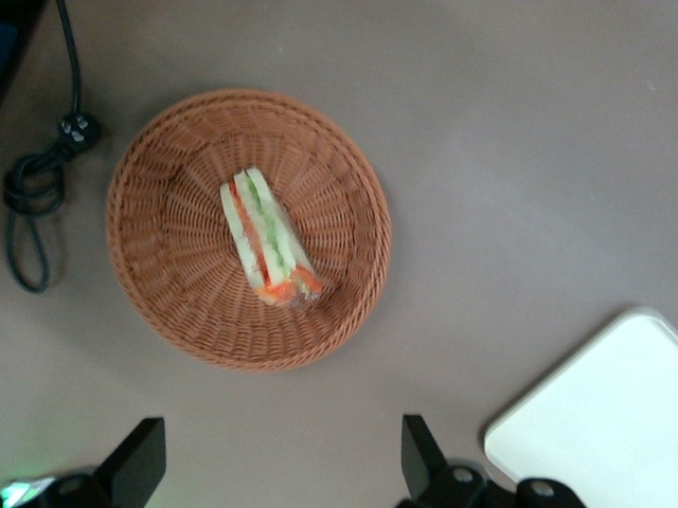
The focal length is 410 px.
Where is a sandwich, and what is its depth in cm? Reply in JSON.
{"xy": [268, 241], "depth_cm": 36.4}
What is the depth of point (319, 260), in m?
0.46
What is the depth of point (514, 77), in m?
0.42
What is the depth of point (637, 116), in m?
0.43
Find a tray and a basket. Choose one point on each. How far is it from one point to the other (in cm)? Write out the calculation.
Tray: pixel (604, 434), depth ≈ 52.0 cm
Basket: pixel (180, 307), depth ≈ 46.3 cm
Difference in the image plane ≈ 54.3 cm
Depth difference = 52.0 - 46.3 = 5.7 cm
Total distance = sqrt(difference in the image plane^2 + depth difference^2) = sqrt(54.3^2 + 5.7^2) = 54.6 cm
